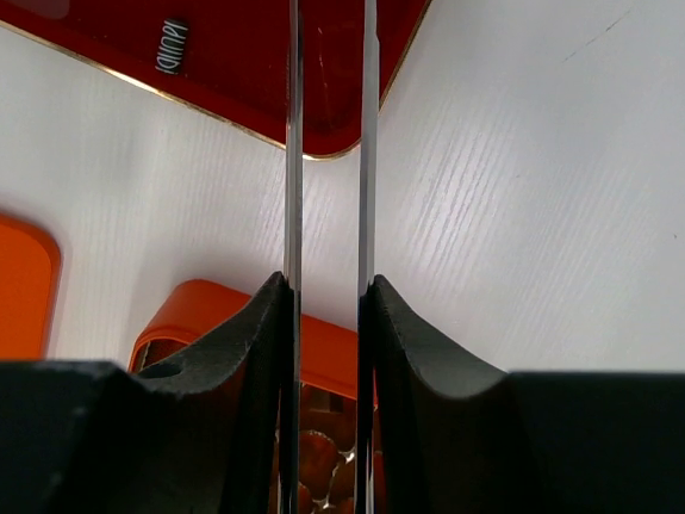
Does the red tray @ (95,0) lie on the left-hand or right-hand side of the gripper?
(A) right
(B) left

(B)

